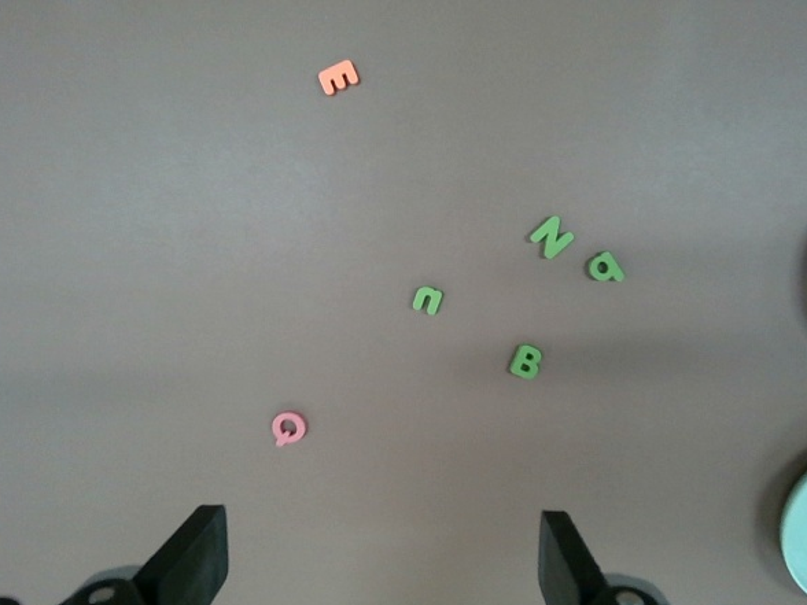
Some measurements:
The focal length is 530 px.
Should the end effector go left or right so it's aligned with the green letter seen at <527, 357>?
right

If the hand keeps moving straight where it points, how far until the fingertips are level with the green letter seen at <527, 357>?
14.3 in

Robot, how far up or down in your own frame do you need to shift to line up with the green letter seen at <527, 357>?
0.3 in up

